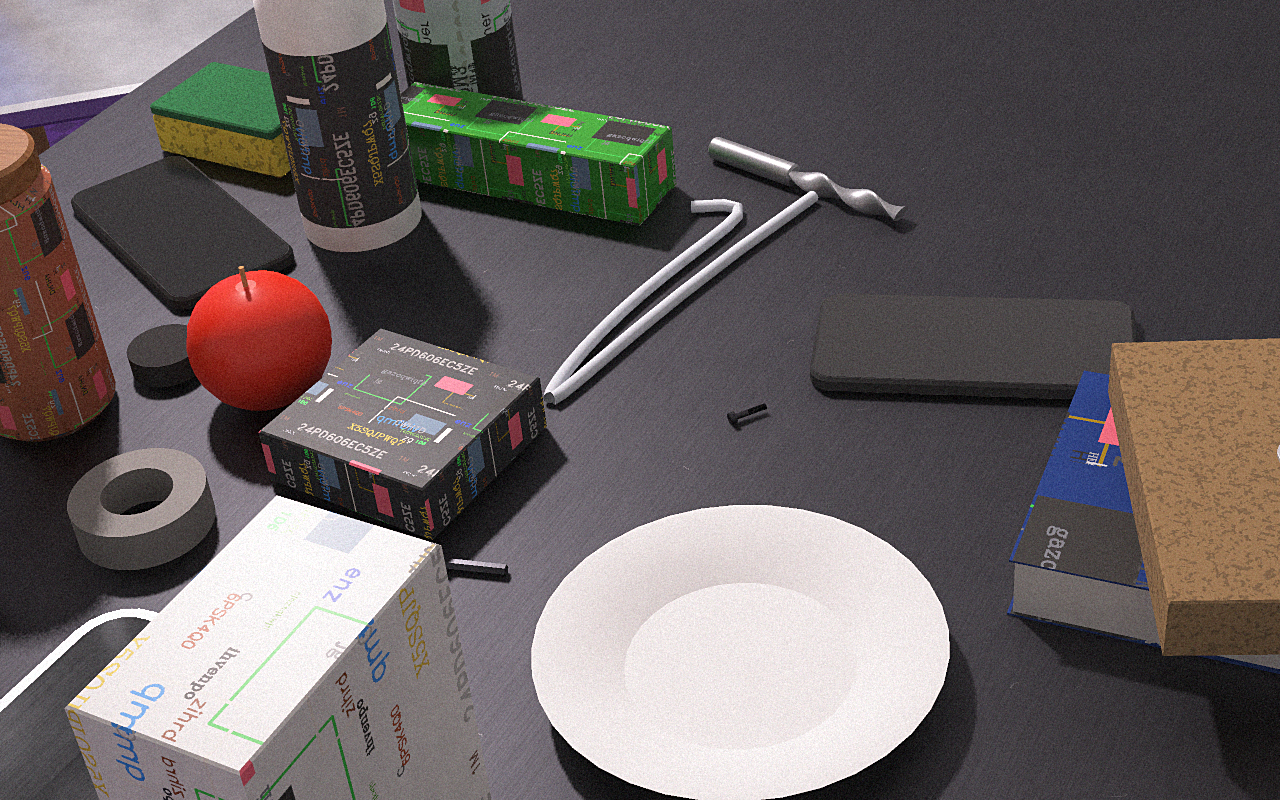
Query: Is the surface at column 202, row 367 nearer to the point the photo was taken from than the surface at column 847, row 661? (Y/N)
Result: N.
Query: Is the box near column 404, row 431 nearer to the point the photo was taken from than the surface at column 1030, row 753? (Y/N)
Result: N.
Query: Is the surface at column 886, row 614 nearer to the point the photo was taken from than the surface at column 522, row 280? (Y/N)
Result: Y.
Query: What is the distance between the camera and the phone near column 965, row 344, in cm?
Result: 88.3cm.
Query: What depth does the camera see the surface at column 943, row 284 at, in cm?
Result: 93.9cm.
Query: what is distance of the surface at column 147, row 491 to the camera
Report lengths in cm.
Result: 85.2cm.
